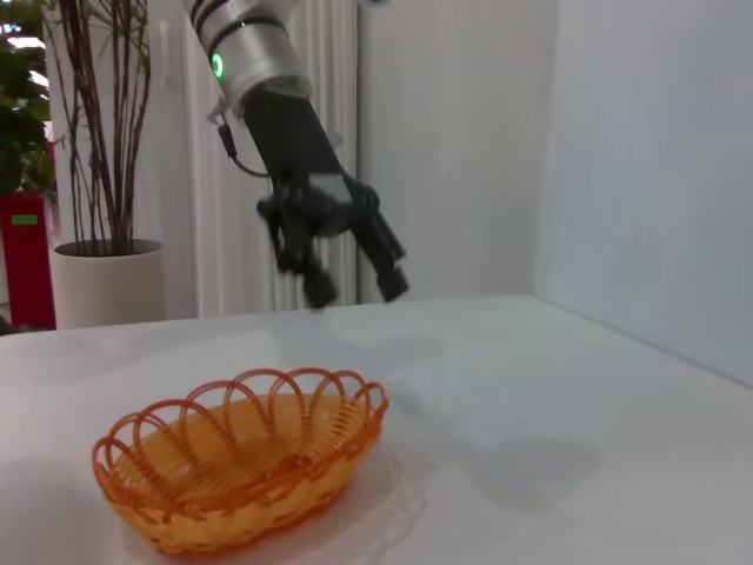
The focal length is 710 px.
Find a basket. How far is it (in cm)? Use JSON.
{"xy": [238, 467], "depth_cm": 41.0}
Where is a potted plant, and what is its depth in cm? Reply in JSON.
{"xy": [99, 178], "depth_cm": 198.2}
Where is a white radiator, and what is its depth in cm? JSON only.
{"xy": [225, 200], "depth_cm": 177.7}
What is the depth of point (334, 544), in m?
0.350
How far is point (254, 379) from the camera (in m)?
0.556
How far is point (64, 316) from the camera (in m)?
1.880
